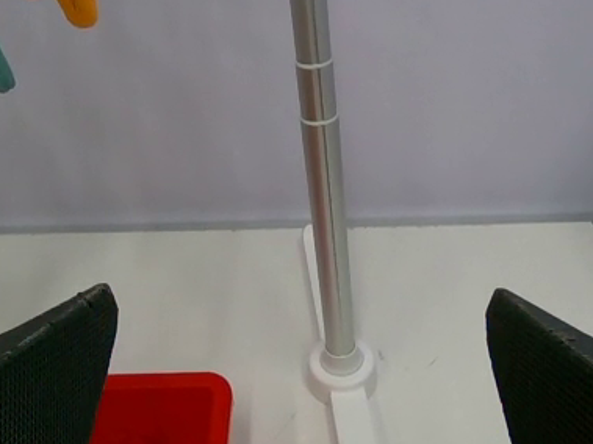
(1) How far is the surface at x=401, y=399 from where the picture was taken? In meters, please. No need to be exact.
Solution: ~0.50 m
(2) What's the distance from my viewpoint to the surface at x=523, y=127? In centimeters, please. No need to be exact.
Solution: ~64 cm
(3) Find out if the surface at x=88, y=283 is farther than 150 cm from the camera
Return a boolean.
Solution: false
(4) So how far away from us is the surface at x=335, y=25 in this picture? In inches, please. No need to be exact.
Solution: ~23 in
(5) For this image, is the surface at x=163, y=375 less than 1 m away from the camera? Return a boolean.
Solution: true
